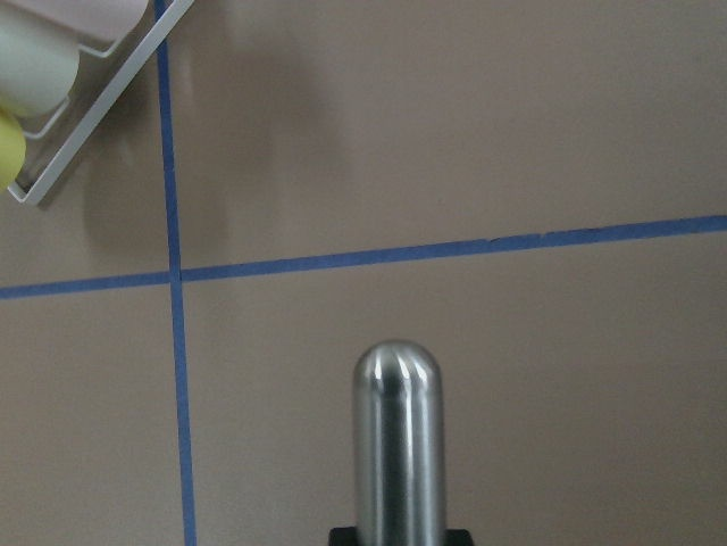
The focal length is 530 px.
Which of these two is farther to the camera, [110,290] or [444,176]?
[110,290]

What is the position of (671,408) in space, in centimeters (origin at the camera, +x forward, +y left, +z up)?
(30.2, -17.6, -7.6)

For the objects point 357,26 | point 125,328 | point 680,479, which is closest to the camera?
point 680,479

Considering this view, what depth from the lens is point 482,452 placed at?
327mm

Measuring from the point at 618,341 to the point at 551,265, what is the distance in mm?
58

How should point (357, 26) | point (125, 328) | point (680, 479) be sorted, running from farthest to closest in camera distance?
point (125, 328) → point (357, 26) → point (680, 479)

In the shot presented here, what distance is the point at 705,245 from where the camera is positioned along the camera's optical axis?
30.1 cm

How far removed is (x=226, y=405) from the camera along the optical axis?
1.209 feet

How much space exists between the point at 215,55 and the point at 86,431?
0.969 ft

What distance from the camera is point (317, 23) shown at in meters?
0.36

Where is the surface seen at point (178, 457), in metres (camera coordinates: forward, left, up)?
(0.377, 0.132, -0.129)

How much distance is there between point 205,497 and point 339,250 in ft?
0.65

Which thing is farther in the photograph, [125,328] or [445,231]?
[125,328]

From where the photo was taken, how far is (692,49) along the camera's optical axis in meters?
0.31

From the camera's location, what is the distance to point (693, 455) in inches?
11.75

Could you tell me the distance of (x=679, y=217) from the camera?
1.002 ft

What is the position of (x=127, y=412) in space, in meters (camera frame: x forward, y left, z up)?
(0.389, 0.174, -0.100)

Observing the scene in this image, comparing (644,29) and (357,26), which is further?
(357,26)

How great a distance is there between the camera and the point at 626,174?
0.31 m

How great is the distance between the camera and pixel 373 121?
0.35 metres

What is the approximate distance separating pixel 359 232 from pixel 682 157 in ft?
0.65

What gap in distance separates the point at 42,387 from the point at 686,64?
49.6 centimetres

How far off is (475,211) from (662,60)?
0.14m
